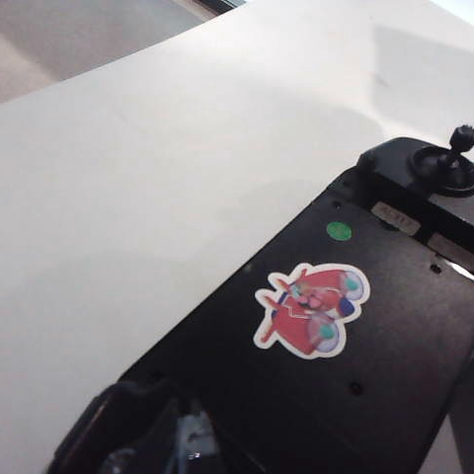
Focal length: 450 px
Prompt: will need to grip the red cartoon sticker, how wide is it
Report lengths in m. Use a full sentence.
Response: Edge to edge, the red cartoon sticker spans 0.035 metres.

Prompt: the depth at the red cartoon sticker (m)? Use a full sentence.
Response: From the look of it, the red cartoon sticker is 0.159 metres from the camera.

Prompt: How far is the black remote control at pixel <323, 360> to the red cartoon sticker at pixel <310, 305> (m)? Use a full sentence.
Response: The black remote control at pixel <323, 360> and the red cartoon sticker at pixel <310, 305> sit about 0.021 metres from each other.

